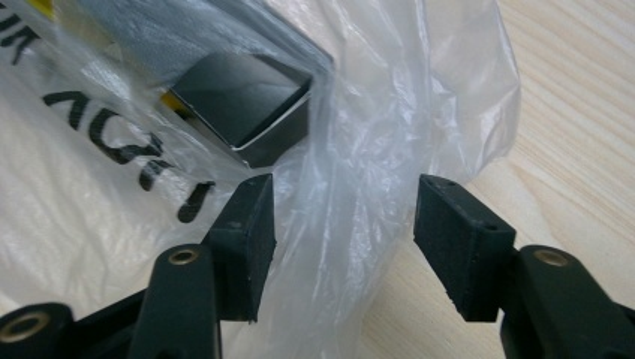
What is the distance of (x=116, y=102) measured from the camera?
166mm

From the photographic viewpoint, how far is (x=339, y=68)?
0.175 metres

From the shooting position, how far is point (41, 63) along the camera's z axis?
172 mm

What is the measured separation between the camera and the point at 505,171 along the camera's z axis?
16.3cm

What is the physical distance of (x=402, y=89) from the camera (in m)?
0.172

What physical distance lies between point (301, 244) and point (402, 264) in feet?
0.153

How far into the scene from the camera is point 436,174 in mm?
163

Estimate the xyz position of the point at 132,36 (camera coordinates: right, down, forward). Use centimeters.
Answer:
(-9.6, -7.4, 16.8)

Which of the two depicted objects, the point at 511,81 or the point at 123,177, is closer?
the point at 123,177

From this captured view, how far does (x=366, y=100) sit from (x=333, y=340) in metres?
0.115

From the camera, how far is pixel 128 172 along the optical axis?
15.6 cm

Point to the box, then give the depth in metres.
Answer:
(240, 105), 0.139 metres

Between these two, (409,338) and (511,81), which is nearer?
(409,338)

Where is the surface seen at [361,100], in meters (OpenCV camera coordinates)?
(0.023, -0.041, 0.170)

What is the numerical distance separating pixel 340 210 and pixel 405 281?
0.143 feet

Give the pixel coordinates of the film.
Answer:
[352,150]

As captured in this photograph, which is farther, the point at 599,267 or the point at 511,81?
the point at 511,81

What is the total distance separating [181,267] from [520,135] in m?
0.173

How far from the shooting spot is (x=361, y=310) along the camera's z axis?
0.470 feet
